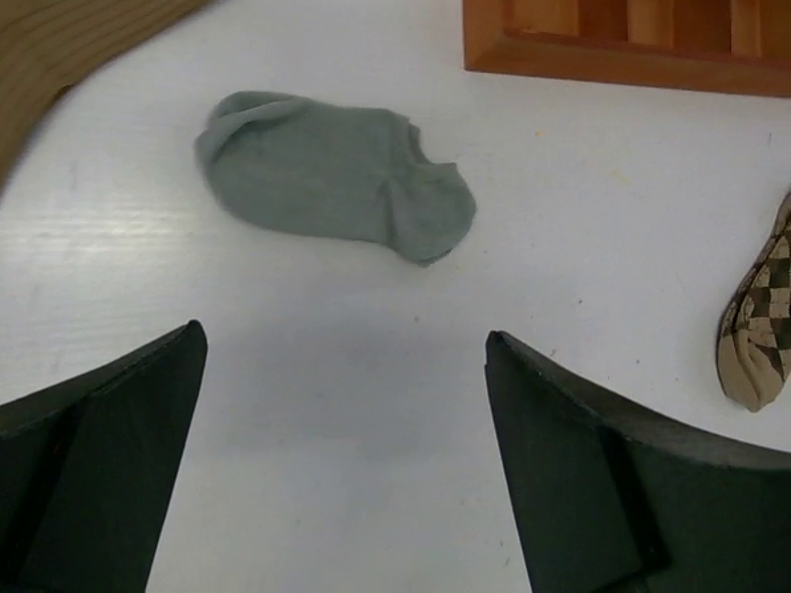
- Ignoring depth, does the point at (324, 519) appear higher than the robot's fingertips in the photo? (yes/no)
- No
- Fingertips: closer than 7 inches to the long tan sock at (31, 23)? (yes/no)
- No
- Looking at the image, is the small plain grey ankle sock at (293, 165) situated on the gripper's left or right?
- Left
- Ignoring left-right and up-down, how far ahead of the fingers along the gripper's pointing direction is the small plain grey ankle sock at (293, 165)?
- 6.3 inches
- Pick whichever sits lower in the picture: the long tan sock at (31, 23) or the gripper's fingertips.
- The gripper's fingertips
